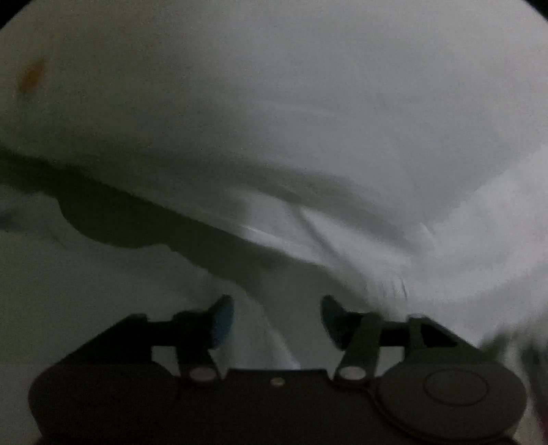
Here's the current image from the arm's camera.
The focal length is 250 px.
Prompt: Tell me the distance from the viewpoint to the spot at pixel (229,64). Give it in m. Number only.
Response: 0.119

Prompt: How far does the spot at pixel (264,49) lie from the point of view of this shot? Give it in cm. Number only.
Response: 11.0

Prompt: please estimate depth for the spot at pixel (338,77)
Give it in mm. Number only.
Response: 121

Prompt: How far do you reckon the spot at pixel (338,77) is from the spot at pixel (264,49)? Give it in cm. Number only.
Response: 4.4

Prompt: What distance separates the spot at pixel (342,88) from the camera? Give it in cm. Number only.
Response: 12.6

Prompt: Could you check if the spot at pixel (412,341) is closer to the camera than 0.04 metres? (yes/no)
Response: No

